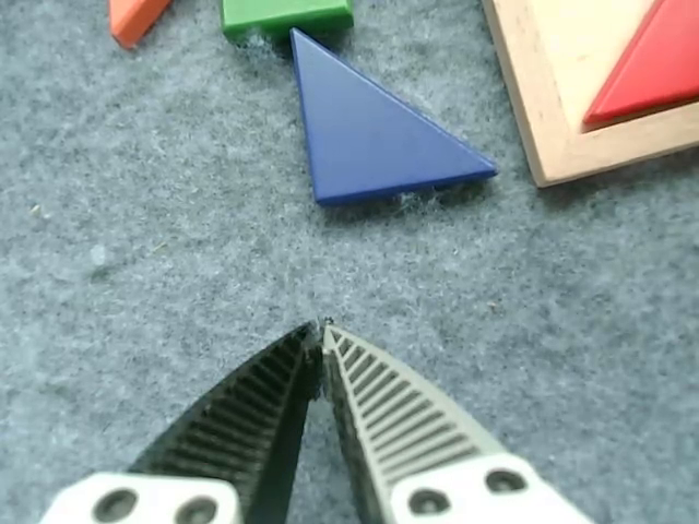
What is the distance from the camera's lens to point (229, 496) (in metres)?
0.072

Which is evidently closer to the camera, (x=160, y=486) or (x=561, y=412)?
(x=160, y=486)

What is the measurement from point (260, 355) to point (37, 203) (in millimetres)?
86

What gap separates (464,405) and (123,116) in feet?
0.410

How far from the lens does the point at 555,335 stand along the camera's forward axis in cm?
12.9

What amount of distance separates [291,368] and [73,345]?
7.1cm

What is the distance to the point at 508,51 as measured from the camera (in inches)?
4.91

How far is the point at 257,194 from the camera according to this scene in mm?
138

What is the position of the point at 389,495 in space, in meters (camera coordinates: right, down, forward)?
(0.006, 0.035, 0.075)

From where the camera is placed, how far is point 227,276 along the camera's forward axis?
0.453 ft

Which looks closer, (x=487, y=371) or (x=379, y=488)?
(x=379, y=488)

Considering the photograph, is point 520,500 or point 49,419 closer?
point 520,500

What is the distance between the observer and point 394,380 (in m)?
0.102

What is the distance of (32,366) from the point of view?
5.58 inches

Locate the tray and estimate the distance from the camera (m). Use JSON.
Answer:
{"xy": [540, 109], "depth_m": 0.123}

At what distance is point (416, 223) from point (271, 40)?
63 millimetres

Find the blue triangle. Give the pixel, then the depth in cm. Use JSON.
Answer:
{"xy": [365, 138], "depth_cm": 12.6}

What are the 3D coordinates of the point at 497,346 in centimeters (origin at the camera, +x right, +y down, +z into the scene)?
(3.9, 2.2, 13.0)

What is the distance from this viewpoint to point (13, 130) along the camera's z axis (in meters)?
0.146
